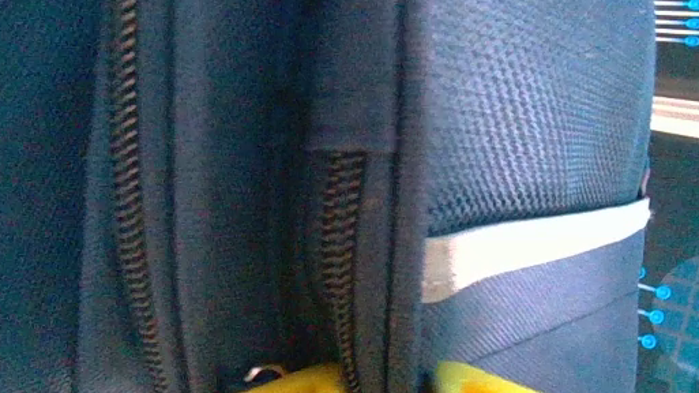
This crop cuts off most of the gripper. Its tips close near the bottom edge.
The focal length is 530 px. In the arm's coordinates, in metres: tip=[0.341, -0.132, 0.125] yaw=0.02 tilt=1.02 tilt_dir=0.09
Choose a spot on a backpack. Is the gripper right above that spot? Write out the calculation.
Backpack: pixel (519, 71)
Where the gripper would land: (308, 350)
Gap right in the picture ≈ 0.039 m
Gap up in the picture ≈ 0.049 m
Picture right, in the arm's axes = (cos(yaw), sin(yaw)) = (cos(0.02), sin(0.02)) = (1.000, 0.020)
Picture up, in the arm's axes = (-sin(yaw), cos(yaw)) = (-0.020, 1.000)
Move = gap right × picture right + gap up × picture up = 0.039 × (1.000, 0.020) + 0.049 × (-0.020, 1.000) = (0.038, 0.050) m
Target = tip + move = (0.341, -0.132) + (0.038, 0.050) = (0.379, -0.082) m
Distance to move = √(0.038² + 0.050²) = 0.063 m
Lined up (within 0.02 m)? 0.063 ≥ 0.02, so no
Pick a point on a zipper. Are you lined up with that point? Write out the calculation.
Zipper: pixel (344, 262)
Where the gripper would land: (308, 350)
Gap right in the picture ≈ -0.003 m
Gap up in the picture ≈ 0.025 m
Picture right, in the arm's axes = (cos(yaw), sin(yaw)) = (cos(0.02), sin(0.02)) = (1.000, 0.020)
Picture up, in the arm's axes = (-sin(yaw), cos(yaw)) = (-0.020, 1.000)
Move = gap right × picture right + gap up × picture up = -0.003 × (1.000, 0.020) + 0.025 × (-0.020, 1.000) = (-0.004, 0.025) m
Target = tip + move = (0.341, -0.132) + (-0.004, 0.025) = (0.337, -0.107) m
Distance to move = √((-0.004)² + 0.025²) = 0.025 m
Lined up (within 0.02 m)? 0.025 ≥ 0.02, so no
